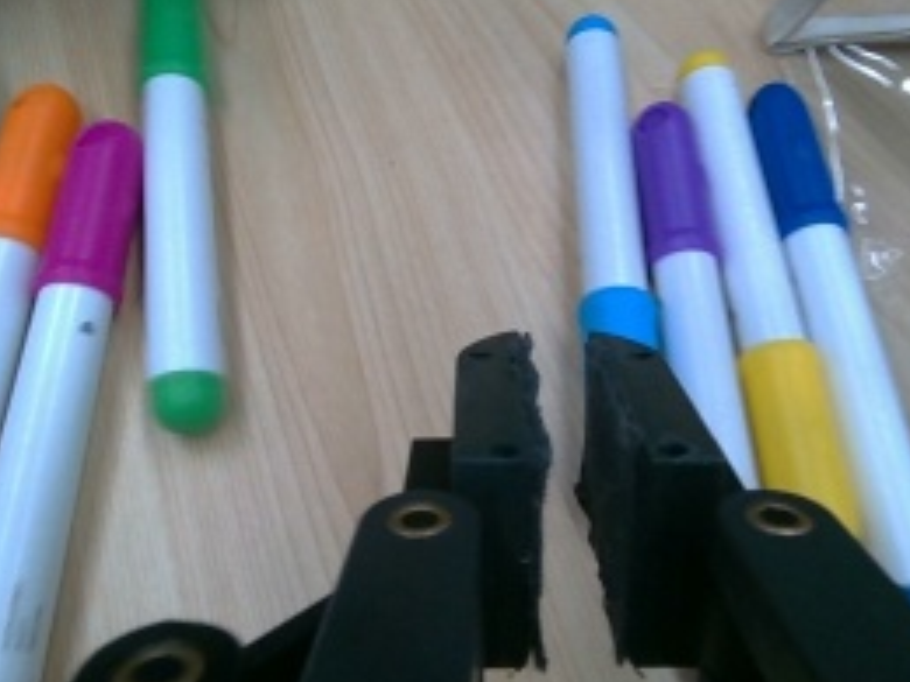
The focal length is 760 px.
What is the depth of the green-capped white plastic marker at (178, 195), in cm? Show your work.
Physical size ≈ 1.4 cm
Edges: (146, 197), (212, 194)
Size in the image = √((212 − 146)² + (197 − 194)²) = 66 px
Distance = focal length × physical size / size in the image = 760 × 1.4 / 66 = 16.1 cm
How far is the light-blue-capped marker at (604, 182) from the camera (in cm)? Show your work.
Physical size ≈ 1.4 cm
Edges: (576, 183), (636, 181)
Size in the image = √((636 − 576)² + (183 − 181)²) = 60 px
Distance = focal length × physical size / size in the image = 760 × 1.4 / 60 = 17.7 cm
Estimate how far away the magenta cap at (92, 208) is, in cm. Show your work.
Physical size ≈ 1.7 cm
Edges: (57, 201), (139, 219)
Size in the image = √((139 − 57)² + (219 − 201)²) = 84 px
Distance = focal length × physical size / size in the image = 760 × 1.7 / 84 = 15.4 cm
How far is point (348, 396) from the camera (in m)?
0.165
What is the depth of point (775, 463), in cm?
15.3
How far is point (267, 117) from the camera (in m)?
0.199
